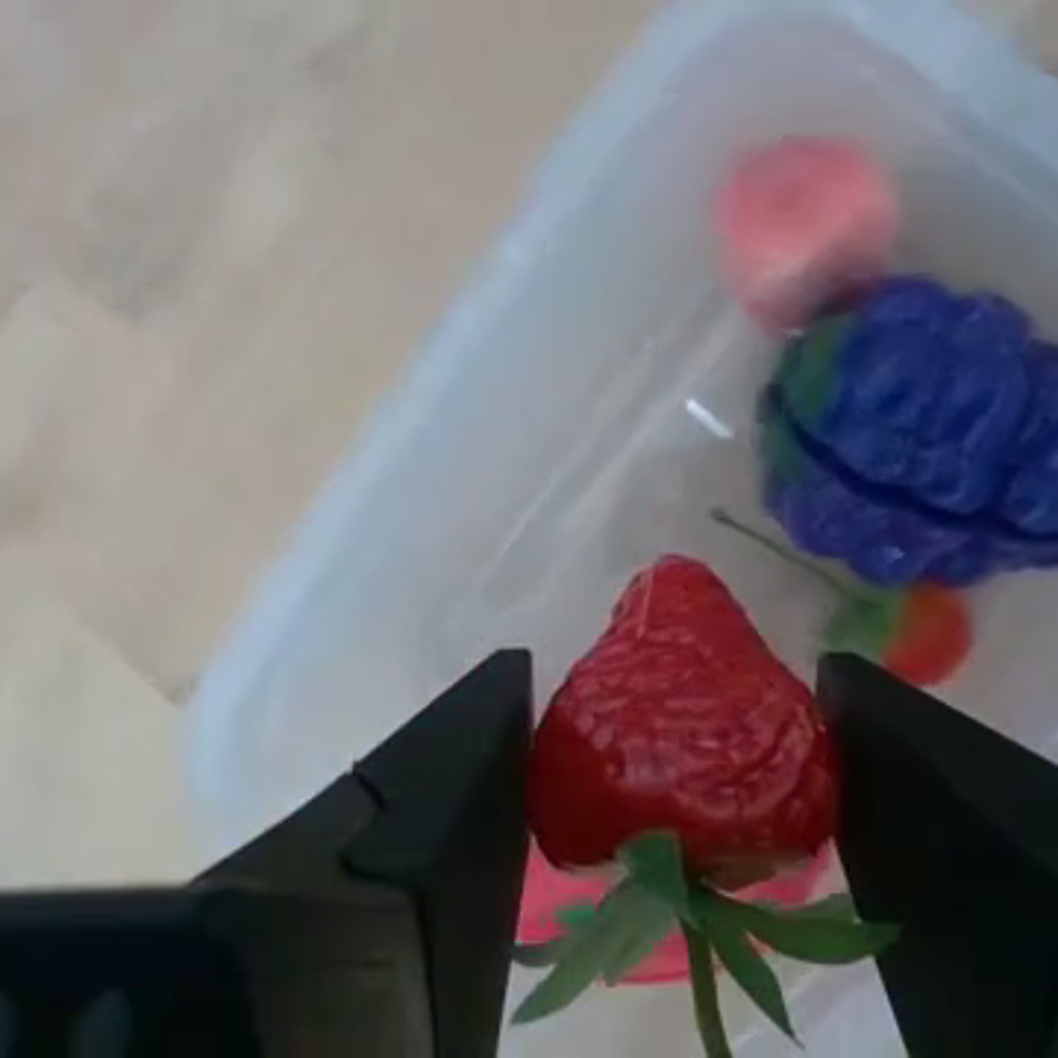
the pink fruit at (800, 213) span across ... 30 mm
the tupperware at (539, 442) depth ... 192 mm
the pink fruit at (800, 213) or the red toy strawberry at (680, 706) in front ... The red toy strawberry
